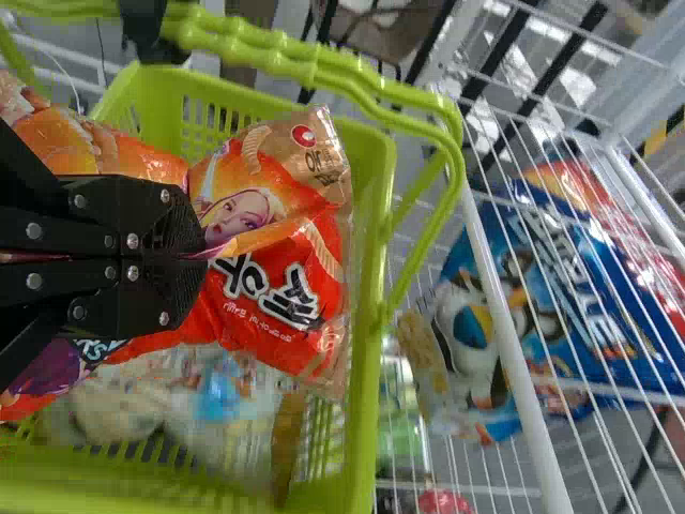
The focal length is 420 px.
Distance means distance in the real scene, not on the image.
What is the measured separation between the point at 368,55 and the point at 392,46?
0.12 meters

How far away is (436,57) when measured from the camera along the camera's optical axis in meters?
0.44

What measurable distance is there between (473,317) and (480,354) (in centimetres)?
4.2

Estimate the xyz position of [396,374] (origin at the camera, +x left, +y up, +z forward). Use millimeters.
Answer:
(-89, -216, 759)

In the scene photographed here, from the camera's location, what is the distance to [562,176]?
1.563ft

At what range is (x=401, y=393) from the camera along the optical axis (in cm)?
74.8

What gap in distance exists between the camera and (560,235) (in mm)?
434

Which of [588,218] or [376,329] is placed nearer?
[376,329]

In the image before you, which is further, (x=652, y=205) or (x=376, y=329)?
(x=652, y=205)

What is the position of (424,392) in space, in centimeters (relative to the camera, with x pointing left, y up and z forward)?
(-9.3, -16.7, 50.9)

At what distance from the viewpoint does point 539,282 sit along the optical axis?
1.393 feet

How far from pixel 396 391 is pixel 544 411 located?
378mm

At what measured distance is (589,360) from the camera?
1.213ft

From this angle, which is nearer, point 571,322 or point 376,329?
point 376,329

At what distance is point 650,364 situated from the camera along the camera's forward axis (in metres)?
0.36

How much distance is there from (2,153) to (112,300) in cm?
5.1

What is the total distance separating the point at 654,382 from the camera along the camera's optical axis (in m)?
0.35
